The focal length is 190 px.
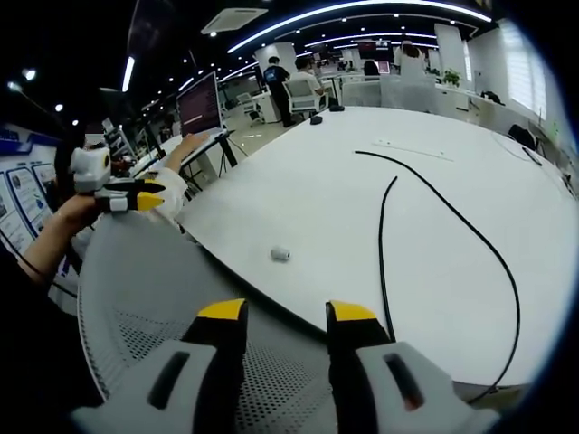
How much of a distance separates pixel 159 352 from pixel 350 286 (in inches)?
10.05

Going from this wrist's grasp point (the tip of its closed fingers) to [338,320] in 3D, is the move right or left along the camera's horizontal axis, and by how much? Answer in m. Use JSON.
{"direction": "right", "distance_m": 0.022}

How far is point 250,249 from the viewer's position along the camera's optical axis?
36.6 centimetres

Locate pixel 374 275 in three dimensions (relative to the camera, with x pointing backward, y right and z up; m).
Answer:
(-0.259, 0.125, -0.084)

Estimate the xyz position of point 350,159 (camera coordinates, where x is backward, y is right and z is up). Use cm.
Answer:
(-52.0, 17.6, 17.5)

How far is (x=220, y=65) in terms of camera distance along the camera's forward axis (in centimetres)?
399.1

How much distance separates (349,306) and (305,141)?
706 millimetres

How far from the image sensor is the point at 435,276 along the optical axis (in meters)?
0.219

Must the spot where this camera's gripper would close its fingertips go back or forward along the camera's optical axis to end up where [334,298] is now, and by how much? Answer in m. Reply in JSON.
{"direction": "forward", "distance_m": 0.125}

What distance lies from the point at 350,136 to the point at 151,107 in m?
5.957

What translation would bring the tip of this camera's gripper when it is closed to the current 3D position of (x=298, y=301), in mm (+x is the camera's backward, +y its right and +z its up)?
(-137, 7, -59)

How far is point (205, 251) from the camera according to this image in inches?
16.22

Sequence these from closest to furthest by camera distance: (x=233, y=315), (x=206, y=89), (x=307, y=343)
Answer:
(x=233, y=315) < (x=307, y=343) < (x=206, y=89)

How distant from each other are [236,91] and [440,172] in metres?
5.814

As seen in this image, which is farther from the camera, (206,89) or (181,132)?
(181,132)

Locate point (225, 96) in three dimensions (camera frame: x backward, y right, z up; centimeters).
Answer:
(-449.4, -187.6, 358.0)

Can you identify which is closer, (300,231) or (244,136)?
(300,231)

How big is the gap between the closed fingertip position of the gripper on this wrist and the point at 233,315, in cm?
4.9

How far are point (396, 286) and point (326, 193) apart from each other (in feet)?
0.865

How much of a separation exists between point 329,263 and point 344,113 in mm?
945

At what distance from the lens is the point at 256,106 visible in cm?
405.1

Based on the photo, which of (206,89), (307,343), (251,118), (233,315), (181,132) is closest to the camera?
(233,315)

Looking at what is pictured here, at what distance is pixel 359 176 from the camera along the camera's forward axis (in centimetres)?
44.8

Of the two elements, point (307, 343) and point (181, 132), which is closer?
point (307, 343)

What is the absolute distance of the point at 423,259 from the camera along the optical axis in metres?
0.246

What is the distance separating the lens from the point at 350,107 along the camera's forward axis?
3.382 ft

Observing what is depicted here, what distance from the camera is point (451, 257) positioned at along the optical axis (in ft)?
0.746
